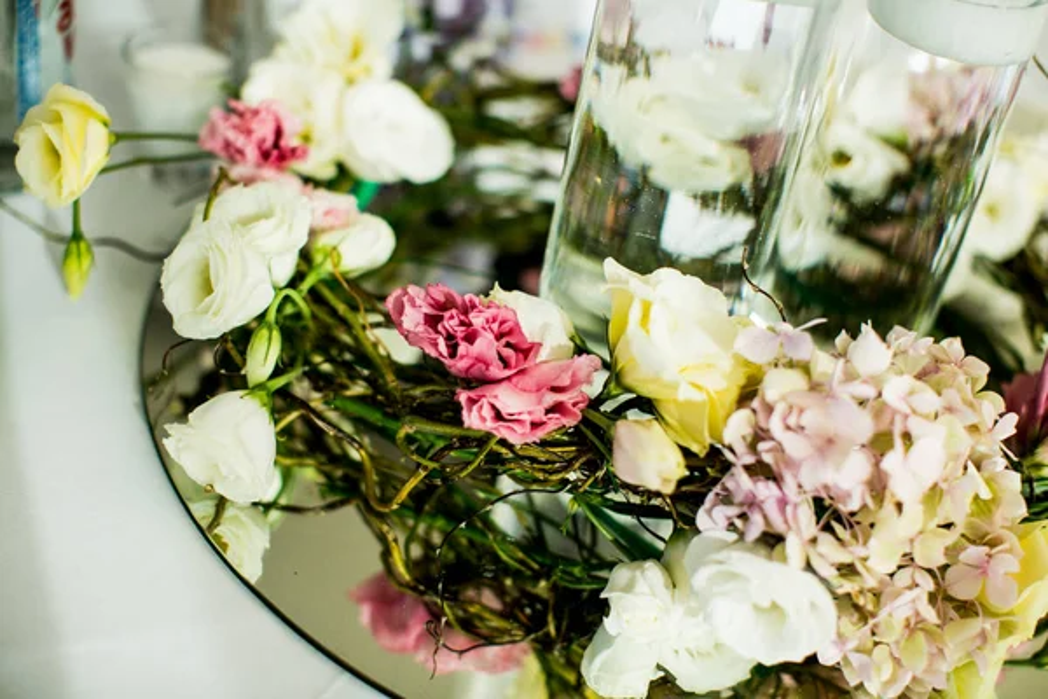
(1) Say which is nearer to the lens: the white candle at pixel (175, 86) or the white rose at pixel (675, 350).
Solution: white rose
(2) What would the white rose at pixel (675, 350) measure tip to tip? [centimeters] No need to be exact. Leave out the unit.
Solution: 8
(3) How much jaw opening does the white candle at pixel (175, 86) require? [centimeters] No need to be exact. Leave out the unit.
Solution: 5
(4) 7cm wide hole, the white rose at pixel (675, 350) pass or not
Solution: yes
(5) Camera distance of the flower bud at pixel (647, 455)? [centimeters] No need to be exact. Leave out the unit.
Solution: 58
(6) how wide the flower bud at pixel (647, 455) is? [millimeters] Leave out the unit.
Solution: 23
